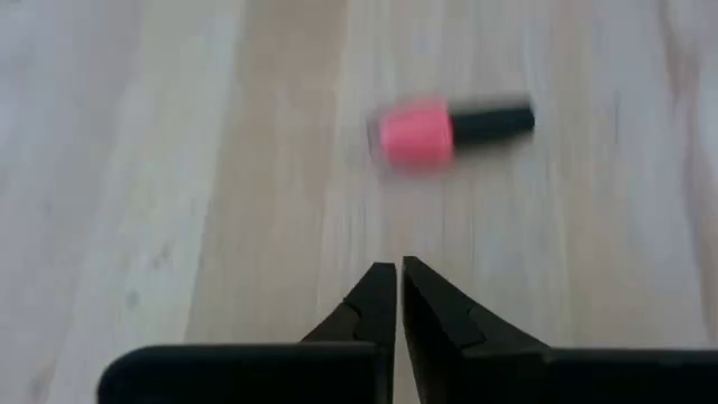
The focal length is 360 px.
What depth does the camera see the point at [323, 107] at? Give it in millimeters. around 149 mm
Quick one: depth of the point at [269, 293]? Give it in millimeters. around 132 mm
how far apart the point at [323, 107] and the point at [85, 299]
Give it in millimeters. around 117 mm
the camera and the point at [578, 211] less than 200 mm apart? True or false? true
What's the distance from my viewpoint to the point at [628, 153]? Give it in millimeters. around 138 mm
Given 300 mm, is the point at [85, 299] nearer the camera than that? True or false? true
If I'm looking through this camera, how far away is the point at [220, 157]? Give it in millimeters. around 145 mm
